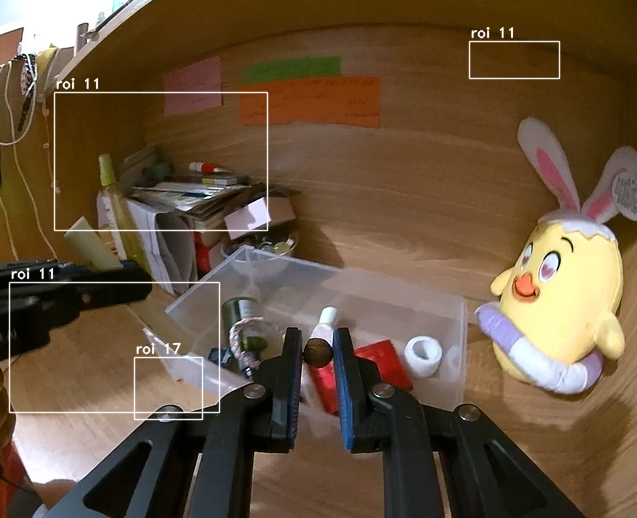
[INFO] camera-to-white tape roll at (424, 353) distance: 25.7 cm
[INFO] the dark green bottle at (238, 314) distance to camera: 26.3 cm
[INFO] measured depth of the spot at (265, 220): 34.7 cm
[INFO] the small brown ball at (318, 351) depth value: 11.7 cm
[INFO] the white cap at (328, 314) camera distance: 30.7 cm
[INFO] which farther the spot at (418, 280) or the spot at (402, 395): the spot at (418, 280)
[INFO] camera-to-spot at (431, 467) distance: 4.7 cm
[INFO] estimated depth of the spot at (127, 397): 22.0 cm
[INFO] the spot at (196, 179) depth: 38.9 cm
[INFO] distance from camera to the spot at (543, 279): 19.1 cm
